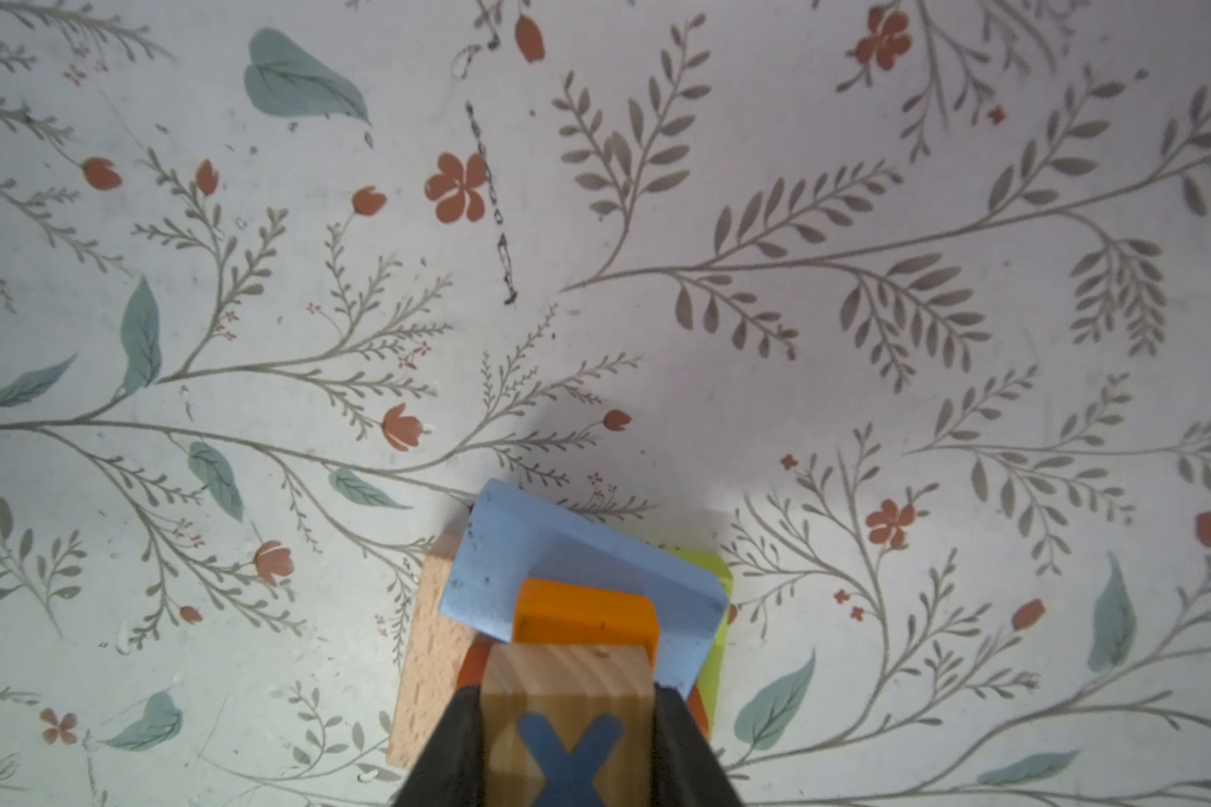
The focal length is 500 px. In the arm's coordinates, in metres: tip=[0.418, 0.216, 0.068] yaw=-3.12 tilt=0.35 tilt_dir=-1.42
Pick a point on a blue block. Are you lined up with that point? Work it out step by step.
Blue block: pixel (526, 540)
Going straight down, the gripper lands at: (563, 717)
Gap right in the picture ≈ -0.009 m
Gap up in the picture ≈ 0.026 m
Picture right, in the arm's axes = (cos(yaw), sin(yaw)) = (cos(-3.12), sin(-3.12)) = (-1.000, -0.022)
Picture up, in the arm's axes = (-sin(yaw), cos(yaw)) = (0.022, -1.000)
Move = gap right * picture right + gap up * picture up = -0.009 * (-1.000, -0.022) + 0.026 * (0.022, -1.000) = (0.010, -0.026) m
New position = tip + move = (0.418, 0.216) + (0.010, -0.026) = (0.428, 0.190) m
Distance to move = sqrt(0.010^2 + (-0.026)^2) = 0.028 m
Lined up (within 0.02 m)? 0.028 >= 0.02, so no
